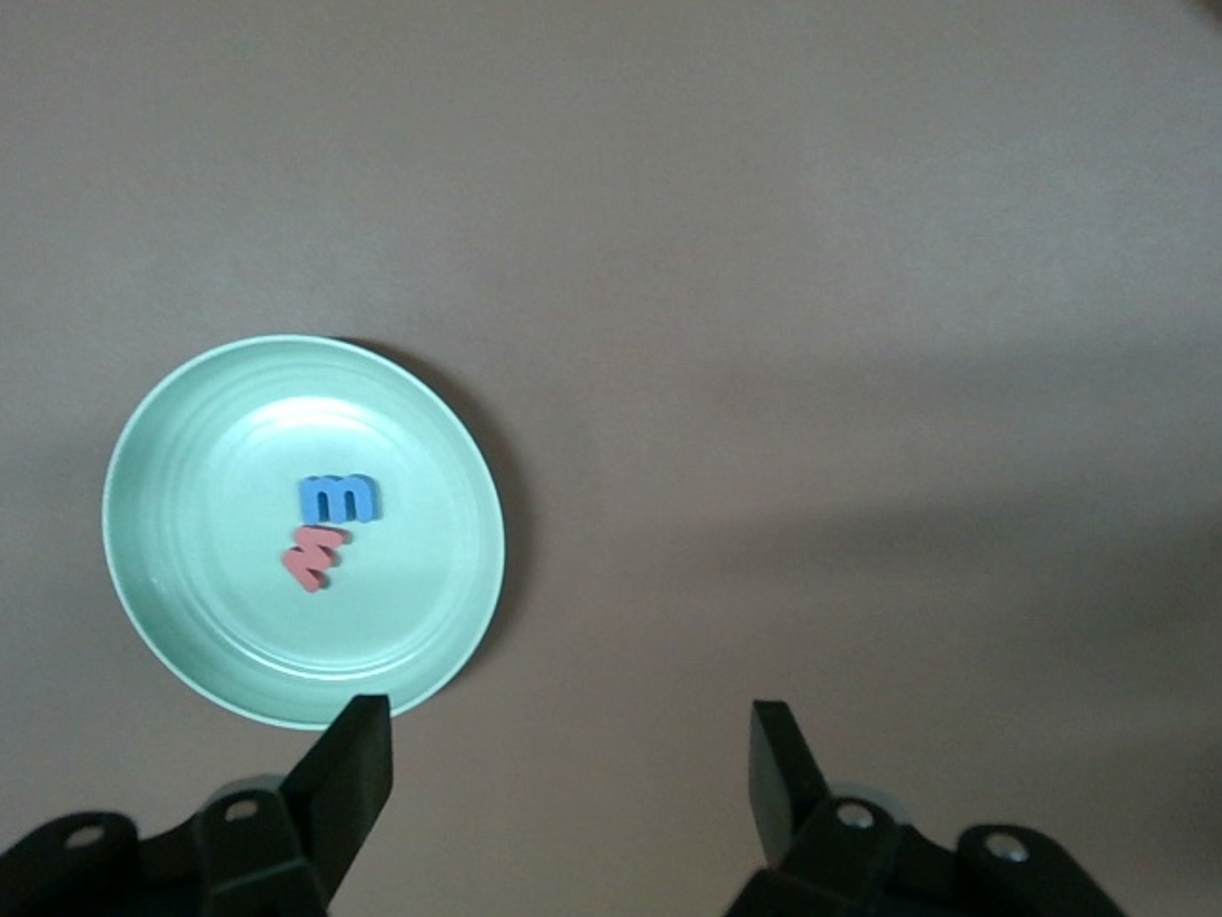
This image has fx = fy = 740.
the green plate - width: 20 cm
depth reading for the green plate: 38 cm
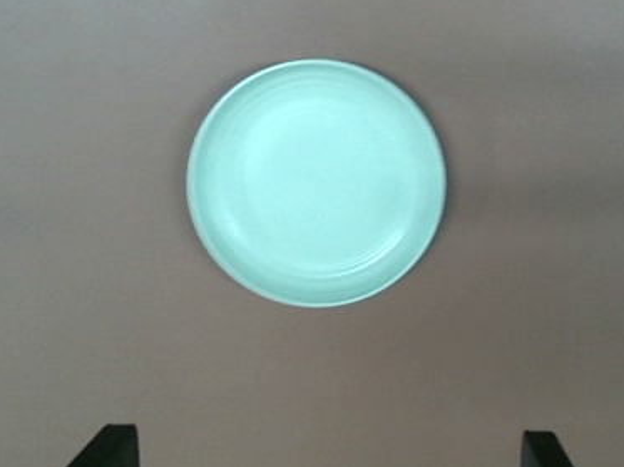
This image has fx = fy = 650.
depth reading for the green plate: 53 cm
